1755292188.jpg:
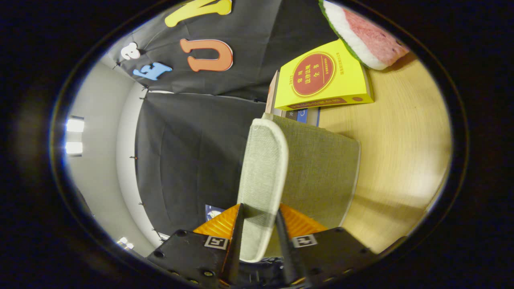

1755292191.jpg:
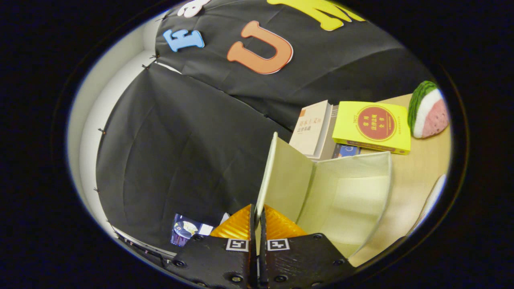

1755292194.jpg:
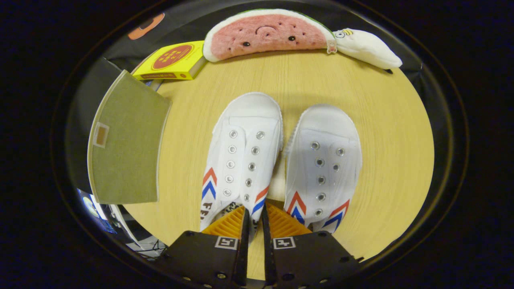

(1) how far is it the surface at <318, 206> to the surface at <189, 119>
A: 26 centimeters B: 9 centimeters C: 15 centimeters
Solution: A
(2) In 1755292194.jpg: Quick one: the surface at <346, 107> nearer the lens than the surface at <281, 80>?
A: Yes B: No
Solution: A
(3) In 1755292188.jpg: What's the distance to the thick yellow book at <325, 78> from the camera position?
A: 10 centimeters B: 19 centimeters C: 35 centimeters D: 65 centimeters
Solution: B
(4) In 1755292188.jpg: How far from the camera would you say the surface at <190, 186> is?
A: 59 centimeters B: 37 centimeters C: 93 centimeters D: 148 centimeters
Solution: C
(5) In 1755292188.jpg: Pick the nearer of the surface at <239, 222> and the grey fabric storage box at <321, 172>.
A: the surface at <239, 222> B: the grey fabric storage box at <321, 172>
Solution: A
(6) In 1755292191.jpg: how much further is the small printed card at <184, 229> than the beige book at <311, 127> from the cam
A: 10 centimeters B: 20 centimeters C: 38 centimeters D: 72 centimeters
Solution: A
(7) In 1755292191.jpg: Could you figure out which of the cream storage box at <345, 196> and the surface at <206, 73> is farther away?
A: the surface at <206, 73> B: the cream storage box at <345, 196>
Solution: A
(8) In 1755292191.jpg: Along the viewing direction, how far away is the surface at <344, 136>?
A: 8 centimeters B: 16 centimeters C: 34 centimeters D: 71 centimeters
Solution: C
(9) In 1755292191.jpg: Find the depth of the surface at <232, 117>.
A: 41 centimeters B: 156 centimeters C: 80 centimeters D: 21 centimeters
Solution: C
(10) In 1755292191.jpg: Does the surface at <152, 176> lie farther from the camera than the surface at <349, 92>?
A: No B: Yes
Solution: B
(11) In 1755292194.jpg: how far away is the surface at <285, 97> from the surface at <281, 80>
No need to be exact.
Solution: 5 centimeters
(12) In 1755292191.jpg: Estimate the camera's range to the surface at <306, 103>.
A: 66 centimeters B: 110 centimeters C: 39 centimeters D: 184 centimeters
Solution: A
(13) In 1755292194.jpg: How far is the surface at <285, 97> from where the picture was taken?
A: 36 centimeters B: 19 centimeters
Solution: B
